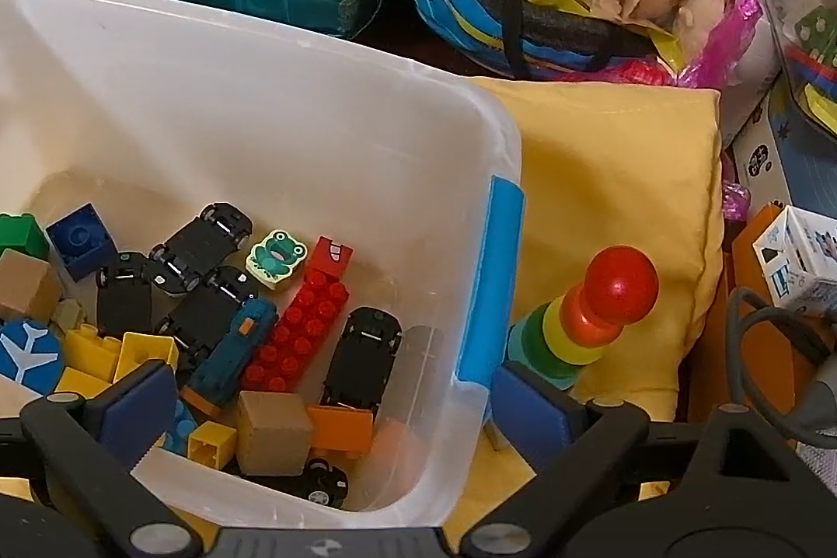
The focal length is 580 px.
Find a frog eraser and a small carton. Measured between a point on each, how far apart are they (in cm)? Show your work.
Frog eraser: at (274, 253), depth ≈ 30.4 cm
Small carton: at (831, 256), depth ≈ 22.0 cm
Offset across the image ≈ 28.9 cm
Depth offset = 30.4 - 22.0 = 8.4 cm
Distance = √(offset across the image² + depth offset²) = √(28.9² + 8.4²) = 30.1 cm
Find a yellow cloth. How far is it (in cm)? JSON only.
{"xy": [613, 162], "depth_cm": 30.9}
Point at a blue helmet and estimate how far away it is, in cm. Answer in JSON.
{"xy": [497, 7], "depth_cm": 38.2}
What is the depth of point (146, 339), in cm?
25.0
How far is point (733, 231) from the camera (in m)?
0.320
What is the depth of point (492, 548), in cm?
5.6
